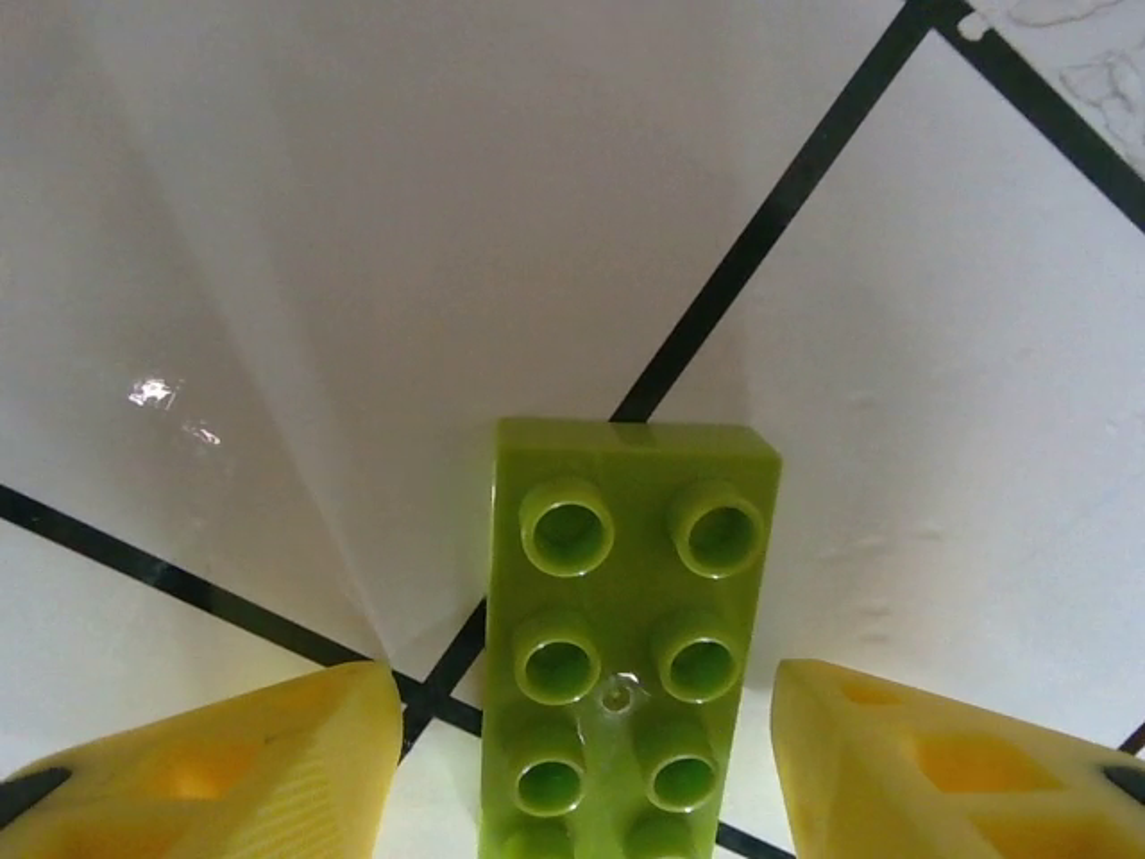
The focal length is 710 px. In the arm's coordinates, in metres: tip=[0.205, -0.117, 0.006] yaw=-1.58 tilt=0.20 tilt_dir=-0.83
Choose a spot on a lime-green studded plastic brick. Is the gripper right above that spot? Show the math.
Lime-green studded plastic brick: at (627, 627)
Where the gripper would land: (579, 691)
Offset right in the picture: about 0.003 m
Offset up in the picture: about 0.016 m
Picture right, in the arm's axes = (cos(yaw), sin(yaw)) = (cos(-1.58), sin(-1.58)) = (-0.009, -1.000)
Picture up, in the arm's axes = (-sin(yaw), cos(yaw)) = (1.000, -0.009)
Move = offset right * picture right + offset up * picture up = 0.003 * (-0.009, -1.000) + 0.016 * (1.000, -0.009) = (0.016, -0.003) m
New position = tip + move = (0.205, -0.117) + (0.016, -0.003) = (0.221, -0.120) m
Length of the move = sqrt(0.016^2 + (-0.003)^2) = 0.016 m
Lined up (within 0.02 m)? 0.016 < 0.02, so yes
